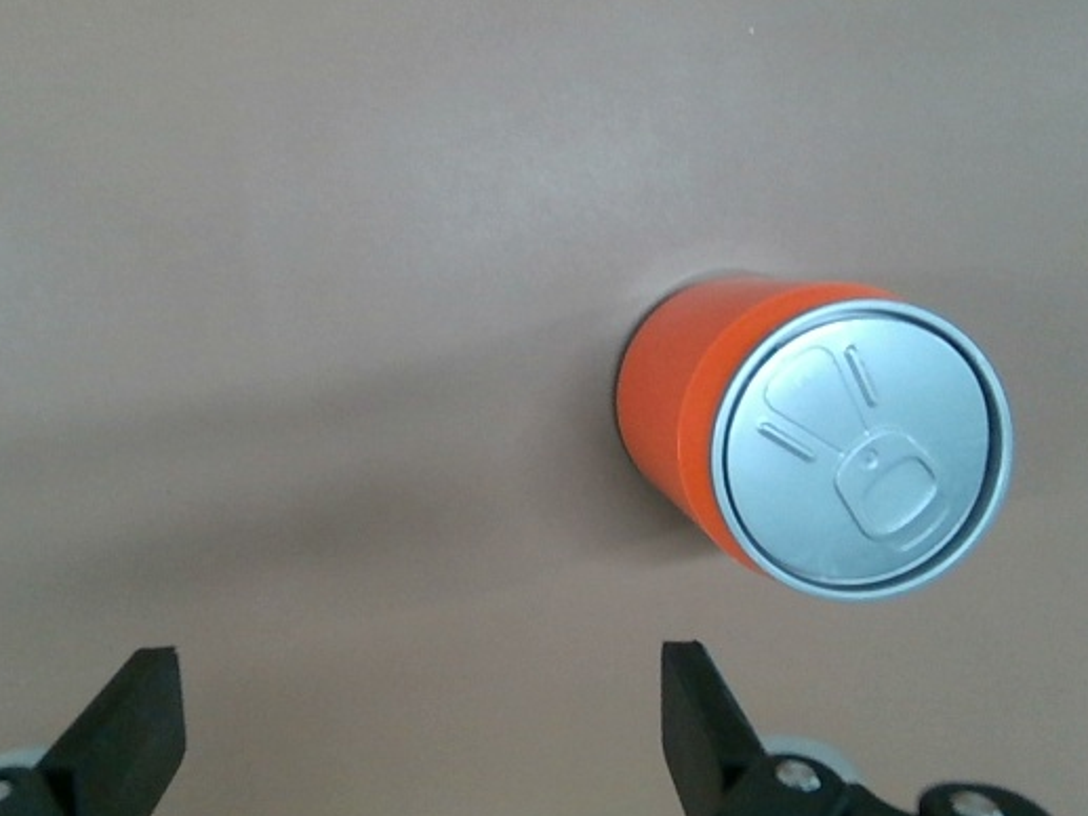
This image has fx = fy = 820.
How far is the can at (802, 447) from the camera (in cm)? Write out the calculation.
Actual size ~ 16.3 cm
Endpoints: (748, 563), (879, 288)
Size in pixels = sqrt((879 - 748)**2 + (563 - 288)**2) = 305 px
Distance from the camera = focal length * actual size / size in pixels = 820 * 16.3 / 305 = 43.8 cm
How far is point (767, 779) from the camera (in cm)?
11.1
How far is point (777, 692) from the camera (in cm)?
66.4
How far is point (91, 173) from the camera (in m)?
0.604
